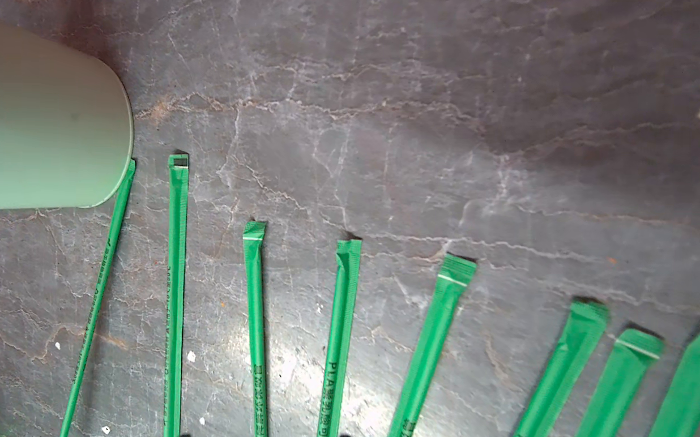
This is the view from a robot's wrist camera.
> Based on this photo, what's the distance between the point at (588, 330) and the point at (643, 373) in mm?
Around 24 millimeters.
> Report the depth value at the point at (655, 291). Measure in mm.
Around 191 millimeters.
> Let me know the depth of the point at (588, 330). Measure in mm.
Around 194 millimeters.
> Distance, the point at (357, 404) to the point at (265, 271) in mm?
Around 90 millimeters.
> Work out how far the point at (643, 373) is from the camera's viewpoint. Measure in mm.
Around 189 millimeters.
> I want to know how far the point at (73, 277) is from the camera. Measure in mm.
Around 270 millimeters.
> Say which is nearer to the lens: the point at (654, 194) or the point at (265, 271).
The point at (654, 194).
